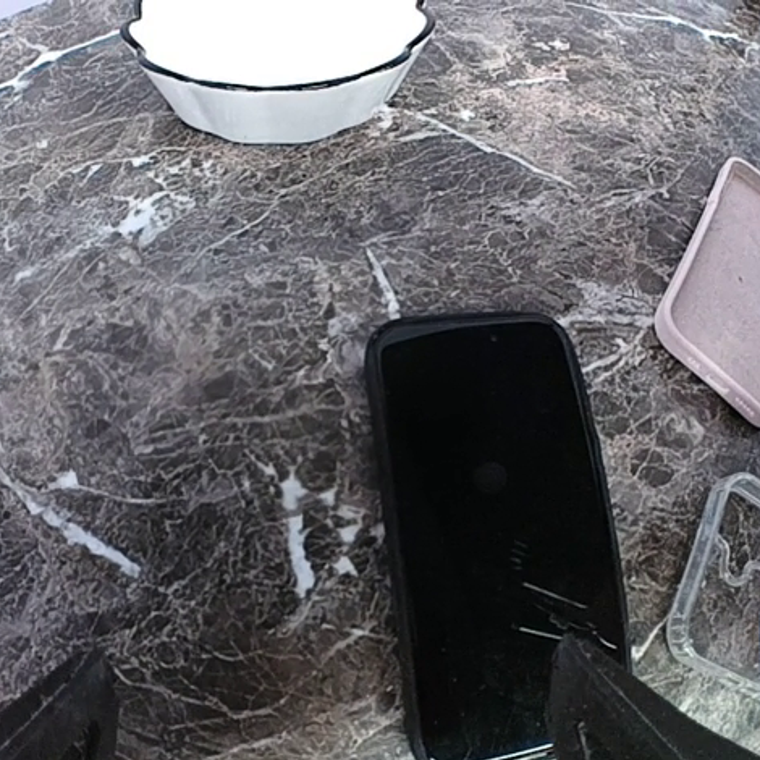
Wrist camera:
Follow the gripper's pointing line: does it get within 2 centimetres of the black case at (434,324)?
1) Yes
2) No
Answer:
2)
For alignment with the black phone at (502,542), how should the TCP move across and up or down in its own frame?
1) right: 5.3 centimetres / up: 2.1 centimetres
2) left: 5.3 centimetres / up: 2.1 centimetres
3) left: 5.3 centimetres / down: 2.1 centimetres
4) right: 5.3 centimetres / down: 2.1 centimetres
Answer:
4)
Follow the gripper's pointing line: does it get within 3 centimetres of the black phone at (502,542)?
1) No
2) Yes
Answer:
1)
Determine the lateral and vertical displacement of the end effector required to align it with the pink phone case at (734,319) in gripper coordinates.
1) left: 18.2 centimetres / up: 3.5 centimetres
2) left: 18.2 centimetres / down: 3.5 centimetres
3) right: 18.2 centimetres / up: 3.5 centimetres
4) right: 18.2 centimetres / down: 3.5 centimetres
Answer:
3)
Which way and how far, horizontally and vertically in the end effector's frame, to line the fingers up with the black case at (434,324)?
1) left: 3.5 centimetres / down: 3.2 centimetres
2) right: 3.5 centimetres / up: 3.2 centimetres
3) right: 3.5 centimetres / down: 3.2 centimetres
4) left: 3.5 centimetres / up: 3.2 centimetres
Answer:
2)
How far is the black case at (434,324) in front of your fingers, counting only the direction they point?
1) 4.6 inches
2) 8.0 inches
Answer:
1)
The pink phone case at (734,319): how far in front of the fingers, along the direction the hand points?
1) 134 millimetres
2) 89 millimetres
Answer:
1)
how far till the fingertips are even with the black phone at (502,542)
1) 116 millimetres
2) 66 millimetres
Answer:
2)
